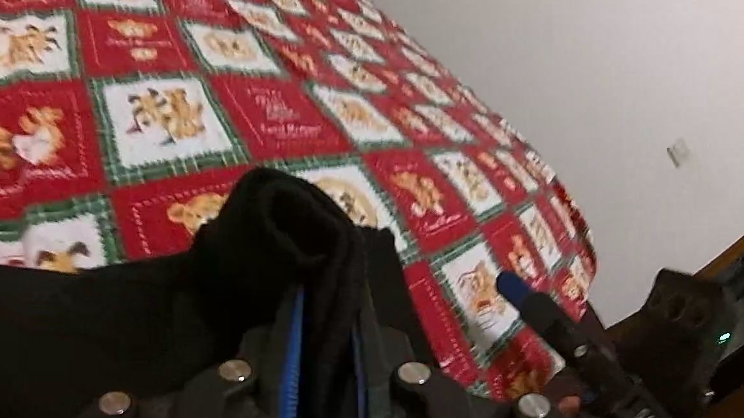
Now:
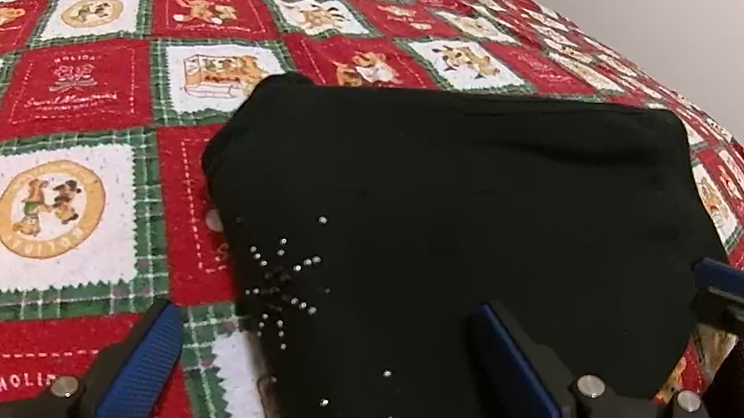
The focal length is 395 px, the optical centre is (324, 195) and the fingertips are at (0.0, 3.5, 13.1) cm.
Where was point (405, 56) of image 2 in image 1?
[86, 112]
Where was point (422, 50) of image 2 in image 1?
[115, 99]
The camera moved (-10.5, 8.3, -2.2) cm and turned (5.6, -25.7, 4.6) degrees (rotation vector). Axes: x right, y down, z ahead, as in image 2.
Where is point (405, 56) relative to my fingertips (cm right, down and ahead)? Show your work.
In image 1: (86, 112)
Lens distortion: too large to triangulate
Depth ~ 27.9 cm
Right of the camera ~ 6.1 cm
Down from the camera ~ -10.4 cm
From the fingertips = (right, down, depth) - fingertips = (6.1, -10.4, 27.9) - (0.0, 3.5, 13.1) = (6.1, -13.9, 14.8) cm
Would closing now pinch that exact spot? no
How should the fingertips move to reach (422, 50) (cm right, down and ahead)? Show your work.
In image 1: (115, 99)
Lens distortion: too large to triangulate
Depth ~ 29.1 cm
Right of the camera ~ 7.7 cm
Down from the camera ~ -11.5 cm
From the fingertips = (right, down, depth) - fingertips = (7.7, -11.5, 29.1) - (0.0, 3.5, 13.1) = (7.7, -15.0, 16.0) cm
Would closing now pinch that exact spot? no
